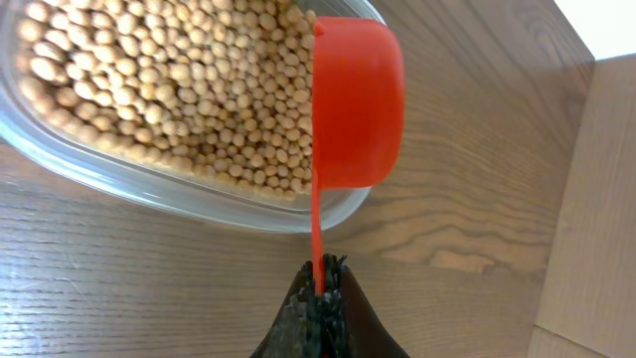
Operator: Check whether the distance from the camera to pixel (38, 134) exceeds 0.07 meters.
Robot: Yes.
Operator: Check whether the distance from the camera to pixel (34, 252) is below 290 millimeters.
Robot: Yes.
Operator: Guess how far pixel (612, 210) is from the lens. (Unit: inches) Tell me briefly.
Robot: From where the picture was taken, pixel (612, 210) is about 17 inches away.
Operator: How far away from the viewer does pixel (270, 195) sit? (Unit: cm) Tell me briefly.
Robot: From the viewpoint of this photo, pixel (270, 195) is 17 centimeters away.
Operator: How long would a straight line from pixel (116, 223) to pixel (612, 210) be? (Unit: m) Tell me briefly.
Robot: Pixel (116, 223) and pixel (612, 210) sit about 0.59 meters from each other.
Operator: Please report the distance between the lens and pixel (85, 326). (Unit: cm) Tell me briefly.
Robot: The z-distance from the camera to pixel (85, 326) is 17 centimeters.
